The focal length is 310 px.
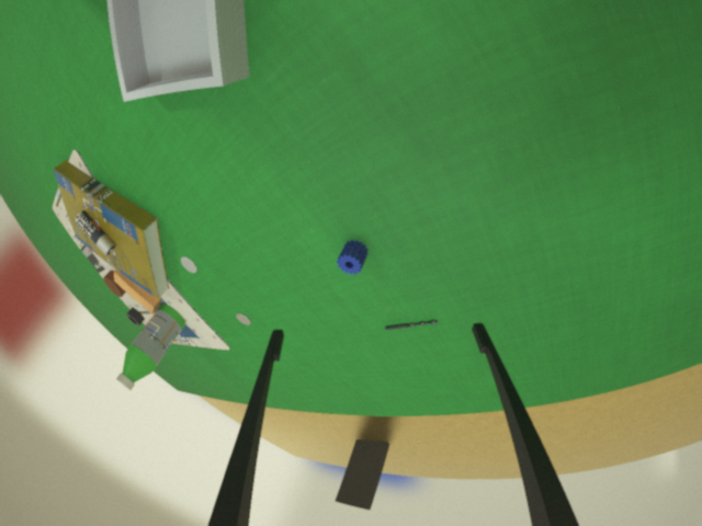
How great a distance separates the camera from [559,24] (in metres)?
0.098

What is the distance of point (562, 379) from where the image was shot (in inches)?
10.93

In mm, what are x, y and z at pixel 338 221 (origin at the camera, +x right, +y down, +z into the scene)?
(-10, -31, 231)

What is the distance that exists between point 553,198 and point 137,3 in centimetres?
33.6

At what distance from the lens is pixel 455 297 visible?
9.68 inches

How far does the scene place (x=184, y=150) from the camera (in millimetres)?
227

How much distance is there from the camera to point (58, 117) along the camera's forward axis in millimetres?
242

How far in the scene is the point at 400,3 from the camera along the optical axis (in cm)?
12.0

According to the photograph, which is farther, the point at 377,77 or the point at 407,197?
the point at 407,197

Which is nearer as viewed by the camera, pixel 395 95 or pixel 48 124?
pixel 395 95

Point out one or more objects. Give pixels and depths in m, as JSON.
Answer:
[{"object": "book", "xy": [119, 226], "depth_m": 0.294}, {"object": "coin", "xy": [244, 318], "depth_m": 0.378}, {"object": "gear", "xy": [352, 256], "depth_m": 0.226}, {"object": "battery", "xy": [95, 232], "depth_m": 0.302}, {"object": "tray", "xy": [177, 45], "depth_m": 0.159}, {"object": "bottle", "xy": [150, 345], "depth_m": 0.392}]

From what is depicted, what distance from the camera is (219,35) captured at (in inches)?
5.14

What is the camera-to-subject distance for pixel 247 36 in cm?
15.1

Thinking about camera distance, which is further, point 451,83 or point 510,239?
point 510,239

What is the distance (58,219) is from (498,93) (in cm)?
74.6

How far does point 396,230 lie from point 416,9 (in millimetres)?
149

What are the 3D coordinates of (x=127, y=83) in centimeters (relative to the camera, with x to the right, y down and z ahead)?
(-17.2, -13.8, 16.5)

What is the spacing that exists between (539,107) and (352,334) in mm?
274
